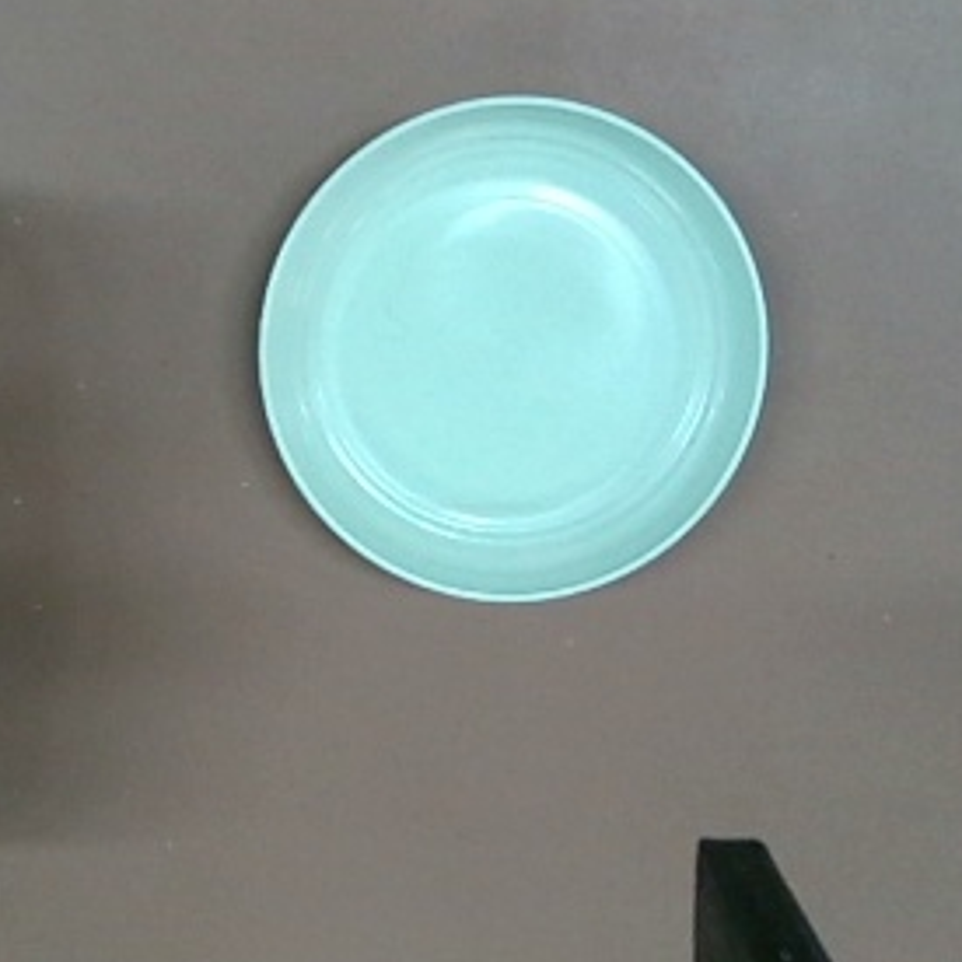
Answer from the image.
Q1. narrower than 10 centimetres, the mint-green plate at pixel (x=512, y=313)? True or false?
A1. False

Q2. How far is the mint-green plate at pixel (x=512, y=313) from me, looking through this camera?
A2. 54.7 centimetres

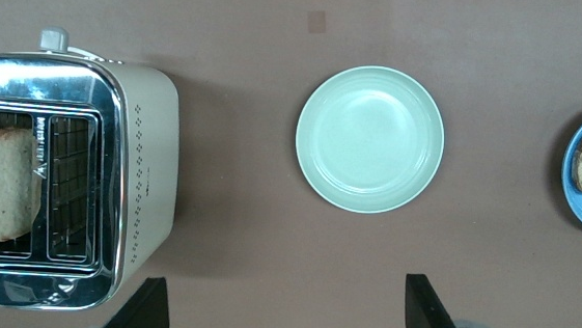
Q3. How far is the toaster at pixel (x=102, y=117) from me, looking through this camera?
A3. 37.0 centimetres

